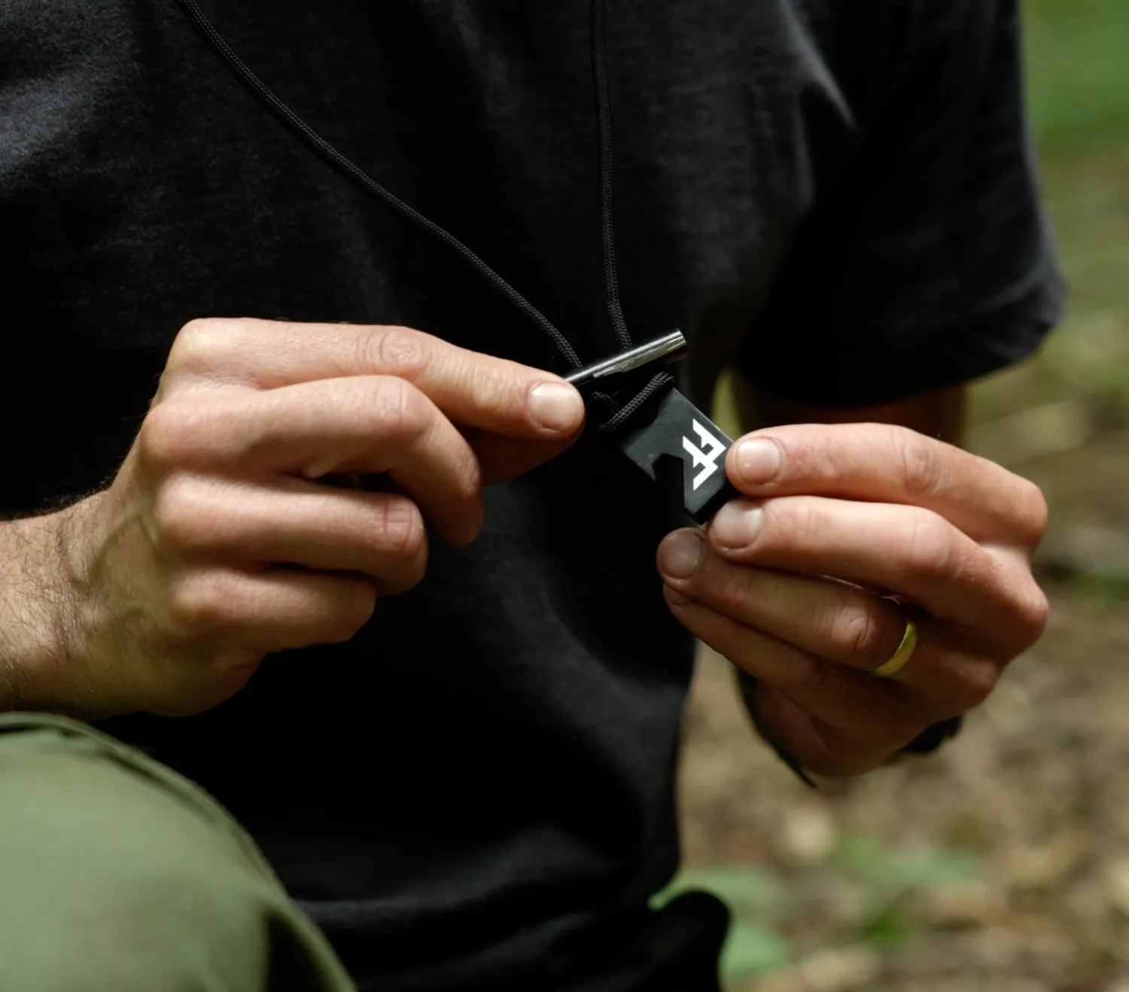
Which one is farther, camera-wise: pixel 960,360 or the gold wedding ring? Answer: pixel 960,360
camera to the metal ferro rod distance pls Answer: 17.9 inches
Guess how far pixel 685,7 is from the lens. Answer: 21.2 inches
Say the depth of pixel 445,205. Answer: 20.5 inches
